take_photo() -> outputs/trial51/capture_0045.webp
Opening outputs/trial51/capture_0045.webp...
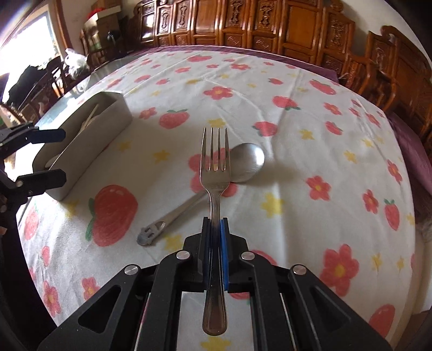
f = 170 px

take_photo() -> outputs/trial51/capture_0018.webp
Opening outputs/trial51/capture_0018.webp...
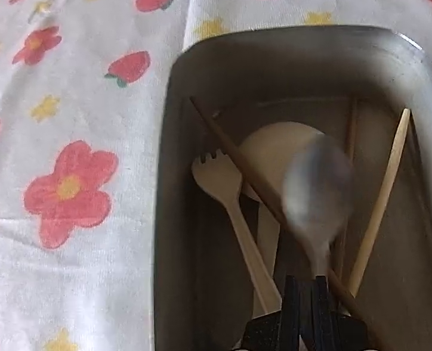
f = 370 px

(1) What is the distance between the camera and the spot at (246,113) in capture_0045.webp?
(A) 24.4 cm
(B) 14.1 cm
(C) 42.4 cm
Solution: (A)
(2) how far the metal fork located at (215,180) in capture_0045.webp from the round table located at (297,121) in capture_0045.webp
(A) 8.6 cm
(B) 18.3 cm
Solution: (B)
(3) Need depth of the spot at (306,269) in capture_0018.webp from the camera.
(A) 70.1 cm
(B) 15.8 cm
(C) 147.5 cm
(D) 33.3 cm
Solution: (B)
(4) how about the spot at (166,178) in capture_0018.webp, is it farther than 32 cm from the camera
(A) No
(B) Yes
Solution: (A)
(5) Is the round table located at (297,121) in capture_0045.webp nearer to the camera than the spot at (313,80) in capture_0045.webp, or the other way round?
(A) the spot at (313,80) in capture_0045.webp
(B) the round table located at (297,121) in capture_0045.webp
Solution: (B)
